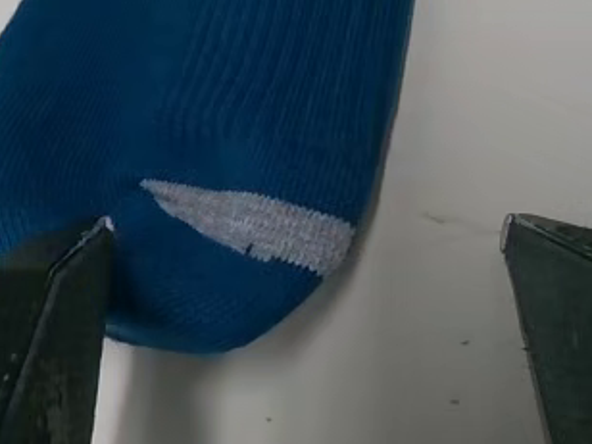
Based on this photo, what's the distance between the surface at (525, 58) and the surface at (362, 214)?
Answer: 3.2 centimeters
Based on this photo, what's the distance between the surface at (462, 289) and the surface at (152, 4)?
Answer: 6.6 centimeters
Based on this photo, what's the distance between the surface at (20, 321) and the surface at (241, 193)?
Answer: 4.5 centimeters
